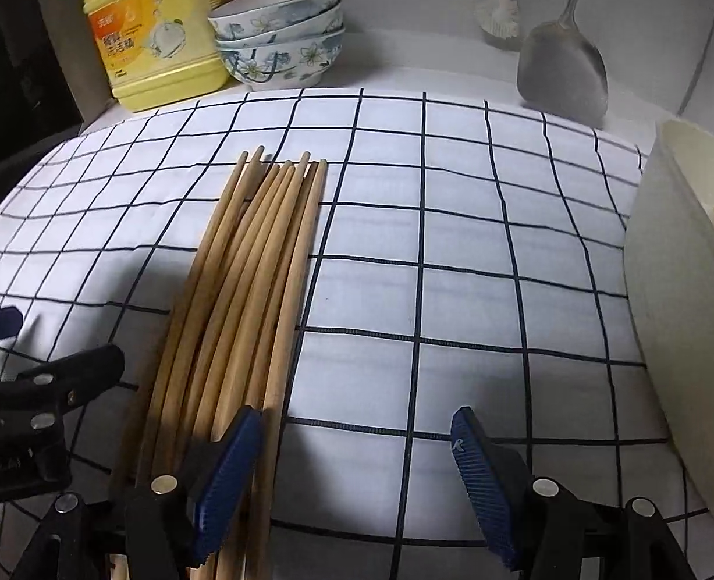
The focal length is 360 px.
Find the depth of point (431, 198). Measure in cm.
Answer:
Maybe 19.1 centimetres.
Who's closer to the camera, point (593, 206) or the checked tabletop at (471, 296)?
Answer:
The checked tabletop at (471, 296), I think.
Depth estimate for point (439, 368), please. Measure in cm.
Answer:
It's roughly 13.4 centimetres from the lens.
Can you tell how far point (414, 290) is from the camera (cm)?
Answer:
Approximately 15.5 centimetres.
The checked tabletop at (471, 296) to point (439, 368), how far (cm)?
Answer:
About 3.8 centimetres, straight-line.
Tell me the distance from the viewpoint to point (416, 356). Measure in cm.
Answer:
Close to 13.7 centimetres.
